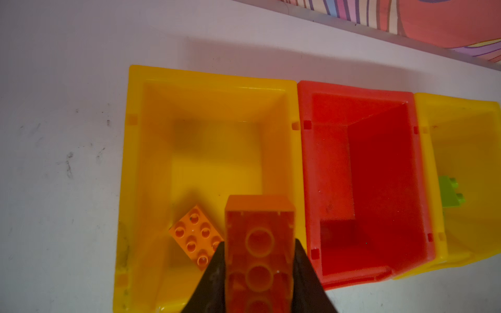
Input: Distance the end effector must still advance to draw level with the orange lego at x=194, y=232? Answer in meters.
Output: 0.054 m forward.
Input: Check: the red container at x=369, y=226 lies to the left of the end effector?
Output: nope
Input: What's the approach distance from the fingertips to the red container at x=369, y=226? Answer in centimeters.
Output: Approx. 8.4 cm.
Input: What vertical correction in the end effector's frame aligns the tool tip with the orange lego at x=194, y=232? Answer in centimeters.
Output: The gripper's vertical error to the orange lego at x=194, y=232, expressed in its own frame, is 4.8 cm down.
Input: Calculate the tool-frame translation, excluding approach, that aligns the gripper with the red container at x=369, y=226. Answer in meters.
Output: The gripper should go 0.138 m to the right and 0.076 m down.
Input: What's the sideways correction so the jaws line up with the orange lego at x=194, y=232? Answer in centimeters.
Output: About 5.4 cm to the left, I think.
